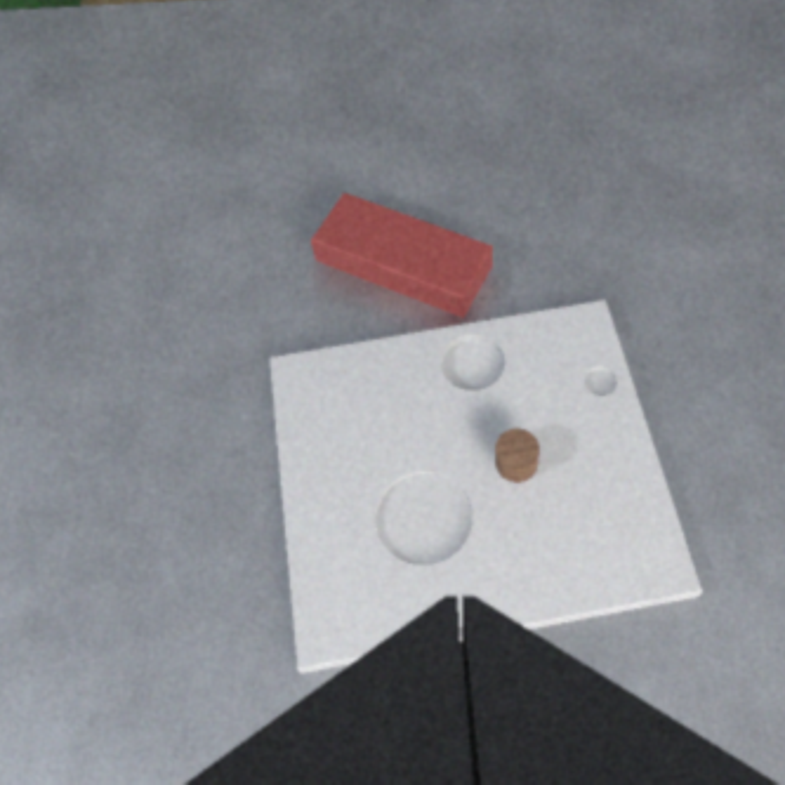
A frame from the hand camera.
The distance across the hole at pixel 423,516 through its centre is 0.050 metres.
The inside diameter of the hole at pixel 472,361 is 0.037 metres.
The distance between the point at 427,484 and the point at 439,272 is 0.126 metres.
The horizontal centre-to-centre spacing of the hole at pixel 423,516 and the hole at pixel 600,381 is 0.125 metres.
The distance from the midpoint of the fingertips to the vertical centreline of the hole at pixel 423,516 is 0.125 metres.
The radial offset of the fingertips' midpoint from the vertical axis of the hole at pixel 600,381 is 0.214 metres.
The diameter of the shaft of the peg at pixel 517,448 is 0.023 metres.
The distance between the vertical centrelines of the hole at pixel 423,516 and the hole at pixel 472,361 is 0.095 metres.
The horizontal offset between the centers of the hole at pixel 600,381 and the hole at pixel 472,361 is 0.072 metres.
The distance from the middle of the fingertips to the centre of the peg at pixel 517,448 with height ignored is 0.155 metres.
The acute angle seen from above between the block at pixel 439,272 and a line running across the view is 28°.
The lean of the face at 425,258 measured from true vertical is 90°.
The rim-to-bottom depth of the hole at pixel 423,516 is 0.004 metres.
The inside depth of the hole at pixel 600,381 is 0.004 metres.
